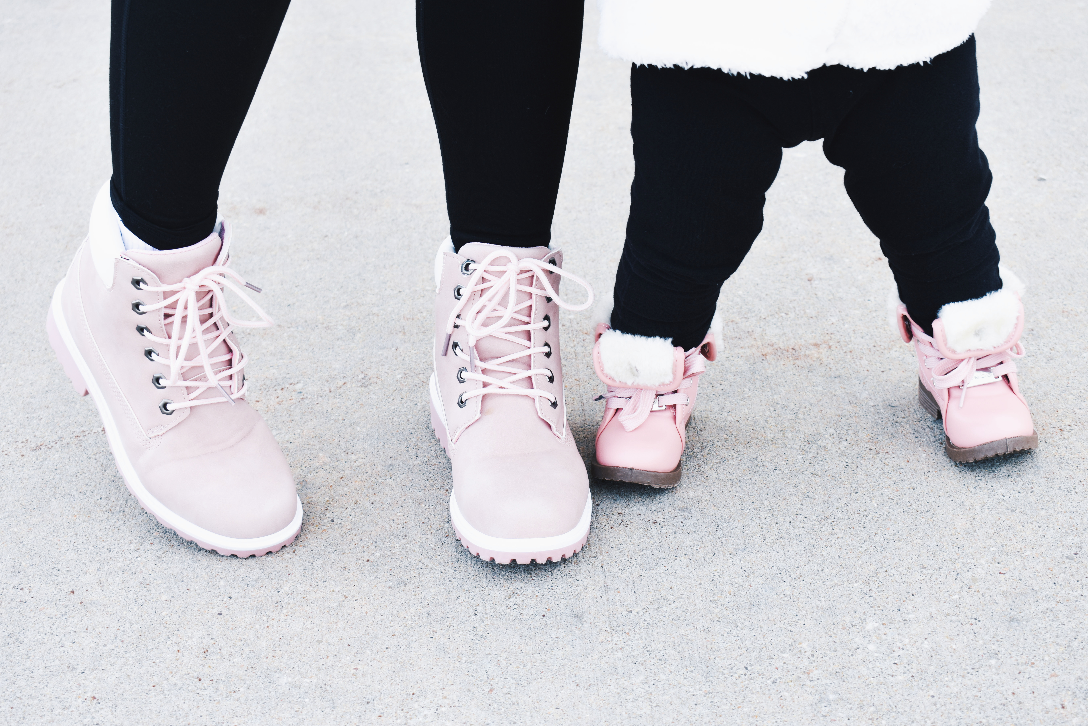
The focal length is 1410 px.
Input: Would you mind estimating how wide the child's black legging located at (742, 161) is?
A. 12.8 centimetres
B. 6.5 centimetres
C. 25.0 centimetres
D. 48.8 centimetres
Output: C.
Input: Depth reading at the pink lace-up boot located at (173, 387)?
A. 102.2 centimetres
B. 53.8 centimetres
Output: A.
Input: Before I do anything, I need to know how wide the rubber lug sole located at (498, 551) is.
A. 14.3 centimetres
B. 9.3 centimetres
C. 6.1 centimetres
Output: B.
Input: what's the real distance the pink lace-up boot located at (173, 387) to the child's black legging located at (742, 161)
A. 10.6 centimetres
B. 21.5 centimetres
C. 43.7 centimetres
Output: C.
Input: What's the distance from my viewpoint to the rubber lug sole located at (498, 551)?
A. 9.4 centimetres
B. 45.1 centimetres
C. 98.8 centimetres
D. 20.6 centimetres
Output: C.
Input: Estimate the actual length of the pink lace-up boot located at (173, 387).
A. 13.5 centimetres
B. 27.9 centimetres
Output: B.
